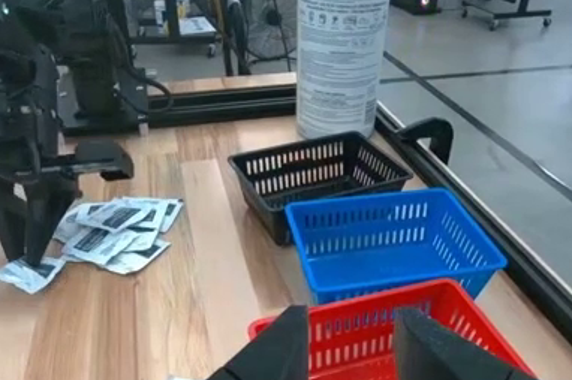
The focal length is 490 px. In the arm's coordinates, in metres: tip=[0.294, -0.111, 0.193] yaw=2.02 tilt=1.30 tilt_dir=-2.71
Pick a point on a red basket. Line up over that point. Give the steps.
Red basket: pixel (360, 368)
Spot straight below the gripper: below the picture
Error right in the picture ≈ 0.036 m
Error up in the picture ≈ 0.150 m
Picture right, in the arm's axes = (cos(yaw), sin(yaw)) = (cos(2.02), sin(2.02)) = (-0.434, 0.901)
Picture up, in the arm's axes = (-sin(yaw), cos(yaw)) = (-0.901, -0.434)
Move = error right * picture right + error up * picture up = 0.036 * (-0.434, 0.901) + 0.150 * (-0.901, -0.434) = (-0.151, -0.033) m
Goal = tip + move = (0.294, -0.111) + (-0.151, -0.033) = (0.143, -0.144) m
Length of the move = sqrt((-0.151)^2 + (-0.033)^2) = 0.155 m
Lined up to begin with (within 0.02 m)? 0.155 >= 0.02, so no
